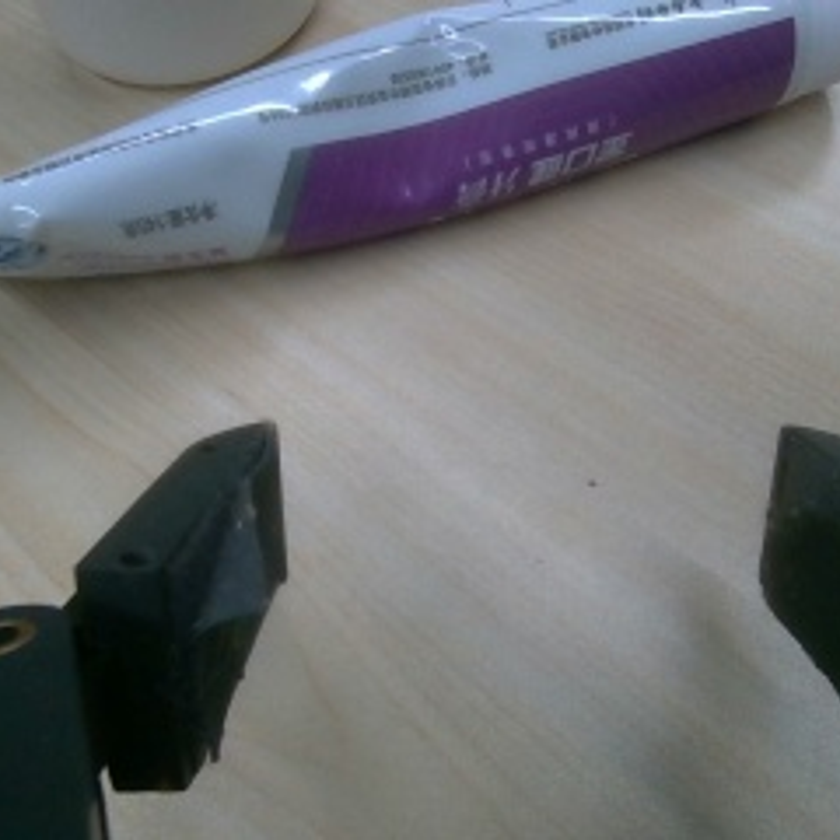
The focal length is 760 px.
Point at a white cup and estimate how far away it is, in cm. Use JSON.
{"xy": [148, 43], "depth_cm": 17.1}
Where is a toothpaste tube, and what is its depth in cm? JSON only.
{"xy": [446, 113], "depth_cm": 14.3}
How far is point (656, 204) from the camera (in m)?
0.159
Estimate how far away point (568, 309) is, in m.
0.148
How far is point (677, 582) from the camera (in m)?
0.122
